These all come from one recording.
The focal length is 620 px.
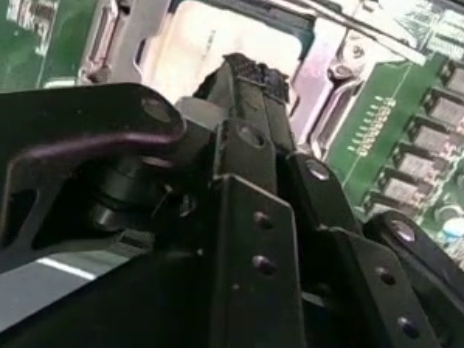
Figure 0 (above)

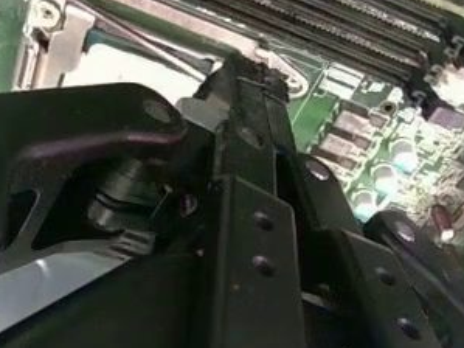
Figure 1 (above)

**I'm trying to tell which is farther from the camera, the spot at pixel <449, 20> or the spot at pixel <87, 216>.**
The spot at pixel <449, 20>.

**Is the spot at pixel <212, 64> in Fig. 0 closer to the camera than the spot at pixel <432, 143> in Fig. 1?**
Yes.

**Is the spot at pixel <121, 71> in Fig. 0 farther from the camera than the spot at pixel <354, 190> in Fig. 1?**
No.

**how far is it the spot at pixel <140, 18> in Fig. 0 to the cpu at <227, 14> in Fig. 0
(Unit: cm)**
2.6cm.

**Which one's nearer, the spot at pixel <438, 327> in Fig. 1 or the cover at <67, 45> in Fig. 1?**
The spot at pixel <438, 327> in Fig. 1.

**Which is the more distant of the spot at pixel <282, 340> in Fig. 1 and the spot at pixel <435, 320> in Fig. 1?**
The spot at pixel <435, 320> in Fig. 1.

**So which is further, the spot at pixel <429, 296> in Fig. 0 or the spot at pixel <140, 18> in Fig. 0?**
The spot at pixel <140, 18> in Fig. 0.

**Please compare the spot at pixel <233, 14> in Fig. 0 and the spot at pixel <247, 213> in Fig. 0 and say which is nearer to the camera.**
The spot at pixel <247, 213> in Fig. 0.

